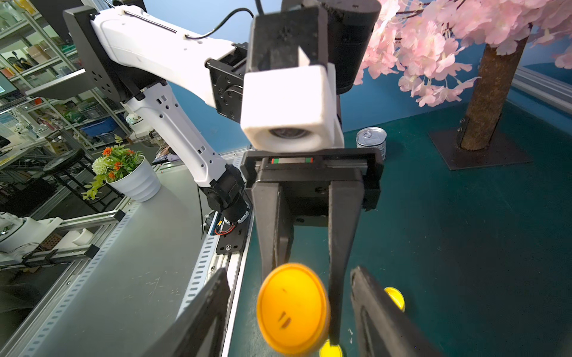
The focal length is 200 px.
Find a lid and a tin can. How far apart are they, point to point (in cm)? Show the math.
Lid: at (293, 305), depth ≈ 8.6 cm
Tin can: at (370, 138), depth ≈ 53.3 cm
Difference across the image ≈ 25.4 cm
Depth difference = 53.3 - 8.6 = 44.7 cm
Straight-line distance = √(difference across the image² + depth difference²) = √(25.4² + 44.7²) = 51.4 cm
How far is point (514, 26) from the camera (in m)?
0.28
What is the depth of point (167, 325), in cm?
40.0
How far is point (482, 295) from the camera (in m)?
0.29
